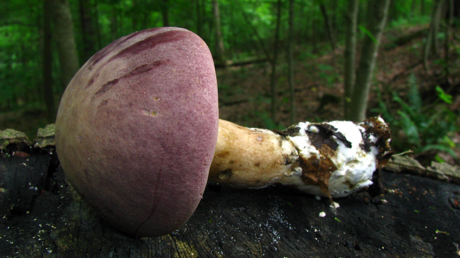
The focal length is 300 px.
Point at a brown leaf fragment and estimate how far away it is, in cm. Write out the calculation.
Position in the image: (318, 169)
Opposite edges: (321, 190), (322, 145)
Apparent span = √((322 − 321)² + (190 − 145)²) = 45 px
Physical span ≈ 2.2 cm
Depth = focal length × physical span ÷ apparent span = 300 × 2.2 ÷ 45 = 14.7 cm
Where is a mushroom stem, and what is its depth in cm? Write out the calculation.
Position in the image: (302, 155)
Opposite edges: (212, 161), (390, 152)
Apparent span = √((390 − 212)² + (161 − 152)²) = 178 px
Physical span ≈ 8.7 cm
Depth = focal length × physical span ÷ apparent span = 300 × 8.7 ÷ 178 = 14.7 cm
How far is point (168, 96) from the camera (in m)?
0.095
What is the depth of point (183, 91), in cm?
9.7
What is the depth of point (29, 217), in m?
0.123
